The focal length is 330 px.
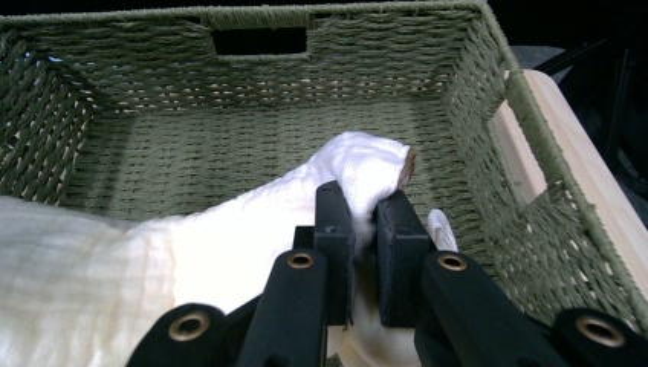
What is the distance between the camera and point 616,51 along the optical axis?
41.65 inches

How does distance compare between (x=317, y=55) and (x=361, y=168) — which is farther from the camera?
(x=317, y=55)

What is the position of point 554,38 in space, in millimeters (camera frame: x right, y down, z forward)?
(845, -530, 1209)

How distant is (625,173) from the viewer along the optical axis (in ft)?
3.761

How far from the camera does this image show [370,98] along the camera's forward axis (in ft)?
1.180

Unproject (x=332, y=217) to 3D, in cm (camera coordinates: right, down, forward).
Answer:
(0.2, 0.8, 7.8)

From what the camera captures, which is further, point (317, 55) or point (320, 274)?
point (317, 55)

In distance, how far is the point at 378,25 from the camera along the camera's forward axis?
0.280 m

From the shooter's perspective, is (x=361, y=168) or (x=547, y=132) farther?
(x=547, y=132)

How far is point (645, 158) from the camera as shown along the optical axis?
109.3cm

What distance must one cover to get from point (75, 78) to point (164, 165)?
109mm

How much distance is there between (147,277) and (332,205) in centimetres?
7.1

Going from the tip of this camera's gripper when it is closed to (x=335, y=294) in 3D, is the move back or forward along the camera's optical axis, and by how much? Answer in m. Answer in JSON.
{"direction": "back", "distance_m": 0.039}

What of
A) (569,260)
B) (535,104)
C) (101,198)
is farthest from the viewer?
(101,198)

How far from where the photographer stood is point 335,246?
0.237 ft

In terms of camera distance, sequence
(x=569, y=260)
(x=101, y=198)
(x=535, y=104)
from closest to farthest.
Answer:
1. (x=569, y=260)
2. (x=535, y=104)
3. (x=101, y=198)

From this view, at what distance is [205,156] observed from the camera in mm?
325

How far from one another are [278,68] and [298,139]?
0.071 metres

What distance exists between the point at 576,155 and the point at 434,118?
15.3 cm

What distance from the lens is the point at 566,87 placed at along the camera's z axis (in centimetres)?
120.7

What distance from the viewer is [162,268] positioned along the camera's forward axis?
11.4cm

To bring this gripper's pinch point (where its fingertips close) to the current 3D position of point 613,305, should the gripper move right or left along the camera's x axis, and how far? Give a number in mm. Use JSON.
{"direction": "right", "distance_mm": 136}

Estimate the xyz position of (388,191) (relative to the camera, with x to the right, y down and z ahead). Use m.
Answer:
(0.017, 0.002, 0.087)

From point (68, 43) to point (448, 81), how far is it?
13.57 inches

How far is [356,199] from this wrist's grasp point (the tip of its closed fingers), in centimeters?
2.5

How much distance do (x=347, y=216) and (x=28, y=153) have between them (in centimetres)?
30.6

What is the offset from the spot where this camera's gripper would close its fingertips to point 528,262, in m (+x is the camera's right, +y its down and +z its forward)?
(0.132, 0.048, 0.115)
